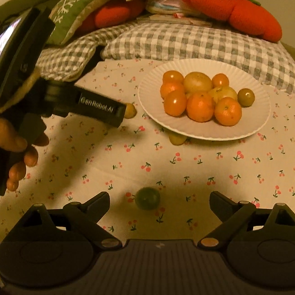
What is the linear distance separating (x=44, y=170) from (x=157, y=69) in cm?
25.8

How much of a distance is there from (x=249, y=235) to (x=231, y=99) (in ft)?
0.59

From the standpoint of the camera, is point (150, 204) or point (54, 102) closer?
point (54, 102)

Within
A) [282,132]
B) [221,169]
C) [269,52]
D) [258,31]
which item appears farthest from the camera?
[258,31]

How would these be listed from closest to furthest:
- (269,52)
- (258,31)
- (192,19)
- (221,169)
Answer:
(221,169) < (269,52) < (258,31) < (192,19)

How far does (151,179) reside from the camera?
20.5 centimetres

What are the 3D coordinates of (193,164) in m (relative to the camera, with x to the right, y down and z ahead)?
(0.058, 0.022, 0.207)

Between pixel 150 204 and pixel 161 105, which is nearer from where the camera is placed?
pixel 150 204

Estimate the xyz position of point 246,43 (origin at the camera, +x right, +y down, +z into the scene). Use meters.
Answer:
(0.232, -0.256, 0.296)

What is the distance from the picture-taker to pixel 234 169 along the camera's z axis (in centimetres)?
19.2

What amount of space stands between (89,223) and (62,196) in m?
0.17

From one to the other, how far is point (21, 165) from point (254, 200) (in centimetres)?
25.6

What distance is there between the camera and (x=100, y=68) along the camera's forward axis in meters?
0.40

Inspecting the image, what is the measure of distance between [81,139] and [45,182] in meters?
0.09

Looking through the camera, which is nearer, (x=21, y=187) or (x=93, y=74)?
(x=21, y=187)

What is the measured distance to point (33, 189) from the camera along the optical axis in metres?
0.22

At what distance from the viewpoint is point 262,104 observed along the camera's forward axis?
205 mm

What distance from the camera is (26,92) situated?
94mm

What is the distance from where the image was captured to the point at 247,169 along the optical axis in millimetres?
190

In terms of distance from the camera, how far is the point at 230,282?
0.105 feet

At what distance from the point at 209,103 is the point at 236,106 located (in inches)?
1.37

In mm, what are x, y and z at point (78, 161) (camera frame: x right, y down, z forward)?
(-104, 19, 237)

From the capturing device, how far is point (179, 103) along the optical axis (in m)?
0.21
